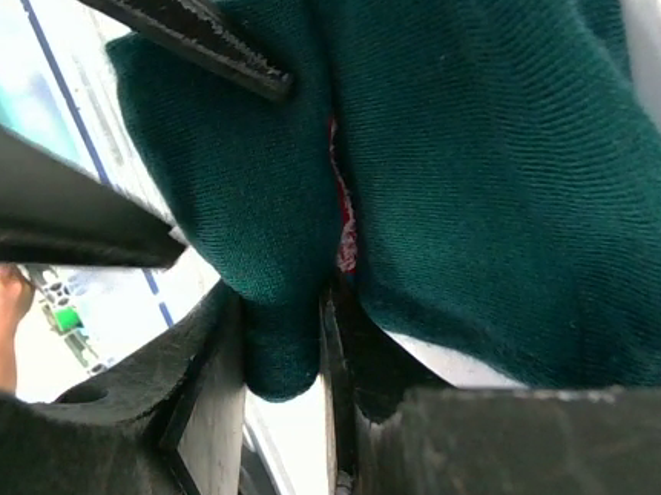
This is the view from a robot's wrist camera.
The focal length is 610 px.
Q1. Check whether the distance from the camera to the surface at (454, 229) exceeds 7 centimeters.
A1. yes

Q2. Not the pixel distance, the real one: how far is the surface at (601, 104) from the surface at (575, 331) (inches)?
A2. It comes to 1.5 inches.

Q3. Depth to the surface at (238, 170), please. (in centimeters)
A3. That's 11.6 centimeters.

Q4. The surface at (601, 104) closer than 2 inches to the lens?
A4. no

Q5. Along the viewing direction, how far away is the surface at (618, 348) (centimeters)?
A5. That's 9.3 centimeters.

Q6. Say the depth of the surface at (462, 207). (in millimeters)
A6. Roughly 105 millimeters.

